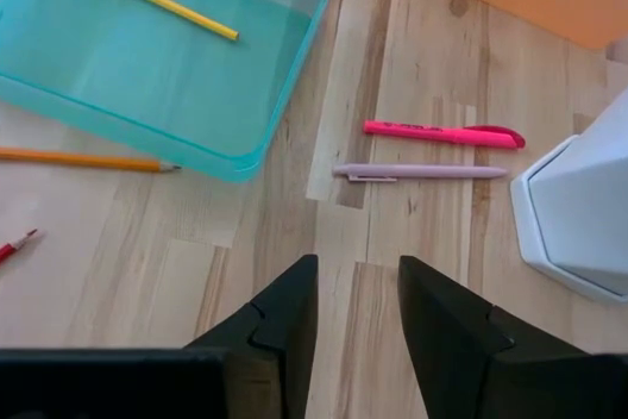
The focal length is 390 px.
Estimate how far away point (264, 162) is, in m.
0.29
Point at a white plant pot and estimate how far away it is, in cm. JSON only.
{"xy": [613, 217], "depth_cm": 21.5}
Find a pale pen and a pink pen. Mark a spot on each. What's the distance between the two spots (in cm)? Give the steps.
Pale pen: at (419, 173), depth ≈ 30.6 cm
Pink pen: at (445, 133), depth ≈ 31.4 cm
Gap in the image plane ≈ 4.0 cm
Depth gap = 31.4 - 30.6 = 0.8 cm
Straight-line distance = sqrt(gap in the image plane^2 + depth gap^2) = sqrt(4.0^2 + 0.8^2) = 4.1 cm
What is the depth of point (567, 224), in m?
0.26
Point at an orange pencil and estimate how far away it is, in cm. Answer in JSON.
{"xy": [60, 158], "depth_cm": 26.8}
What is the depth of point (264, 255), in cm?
27.5
